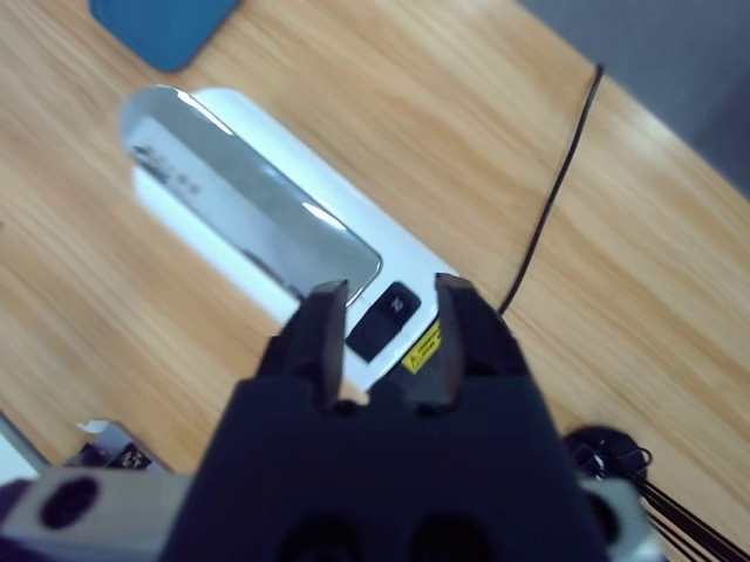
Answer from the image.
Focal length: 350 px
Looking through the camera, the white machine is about 8 inches away.
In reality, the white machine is 4 inches wide.
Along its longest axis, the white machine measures 8 inches.
